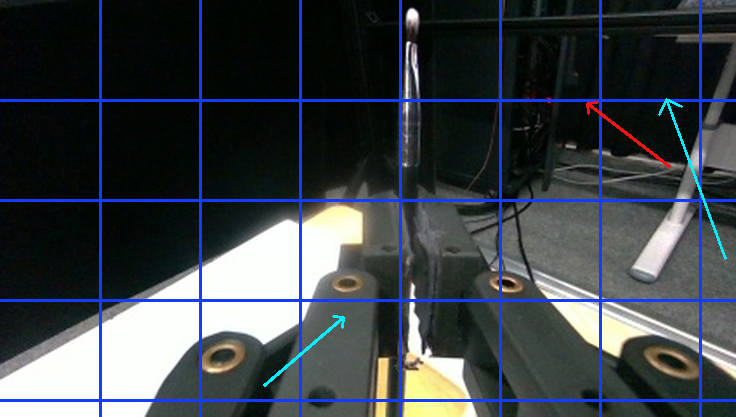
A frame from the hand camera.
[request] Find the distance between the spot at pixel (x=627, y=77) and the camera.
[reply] Around 5.5 feet.
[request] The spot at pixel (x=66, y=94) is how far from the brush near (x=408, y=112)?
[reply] Around 2.1 feet.
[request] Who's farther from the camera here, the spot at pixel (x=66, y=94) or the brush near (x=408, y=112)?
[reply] The spot at pixel (x=66, y=94).
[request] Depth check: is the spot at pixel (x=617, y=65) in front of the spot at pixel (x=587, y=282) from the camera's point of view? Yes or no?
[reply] No.
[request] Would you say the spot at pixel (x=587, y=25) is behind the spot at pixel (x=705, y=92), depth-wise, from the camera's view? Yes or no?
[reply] No.
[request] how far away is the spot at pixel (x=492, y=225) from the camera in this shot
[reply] Around 5.0 feet.
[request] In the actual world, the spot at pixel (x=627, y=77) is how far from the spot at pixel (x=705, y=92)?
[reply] Around 0.9 feet.
